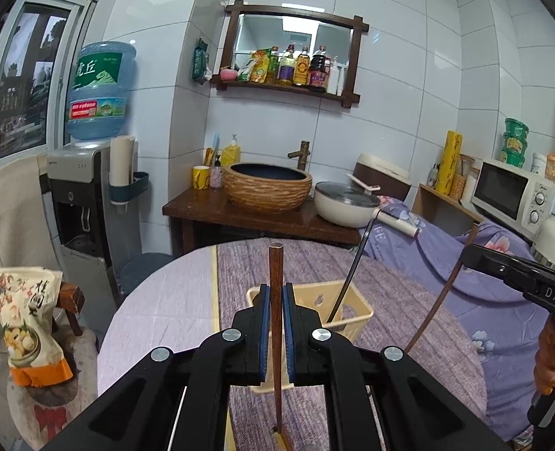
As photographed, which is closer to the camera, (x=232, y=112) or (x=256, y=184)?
(x=256, y=184)

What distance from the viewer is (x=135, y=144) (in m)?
0.796

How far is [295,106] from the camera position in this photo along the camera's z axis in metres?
1.100

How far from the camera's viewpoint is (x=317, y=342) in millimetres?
73

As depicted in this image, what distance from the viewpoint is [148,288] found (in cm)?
42.7

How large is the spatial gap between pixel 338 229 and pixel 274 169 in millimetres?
474

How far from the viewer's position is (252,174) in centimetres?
110.6

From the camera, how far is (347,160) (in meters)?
1.197

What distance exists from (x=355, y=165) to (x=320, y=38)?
748 millimetres

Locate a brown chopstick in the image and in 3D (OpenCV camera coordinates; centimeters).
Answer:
(276,316), at (0.0, 5.1, 12.4)

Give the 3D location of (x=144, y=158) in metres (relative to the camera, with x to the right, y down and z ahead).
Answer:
(-0.557, -0.283, 0.833)

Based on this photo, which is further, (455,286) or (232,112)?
(232,112)

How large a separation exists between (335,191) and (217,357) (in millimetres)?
891

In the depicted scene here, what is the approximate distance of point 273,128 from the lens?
1.151 metres

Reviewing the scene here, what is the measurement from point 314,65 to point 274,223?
79.1cm

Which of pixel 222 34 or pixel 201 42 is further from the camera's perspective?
pixel 222 34

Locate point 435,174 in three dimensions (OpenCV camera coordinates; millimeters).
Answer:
(924, -300, 1108)

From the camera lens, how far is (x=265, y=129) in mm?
1152

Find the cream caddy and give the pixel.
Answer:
(347,309)
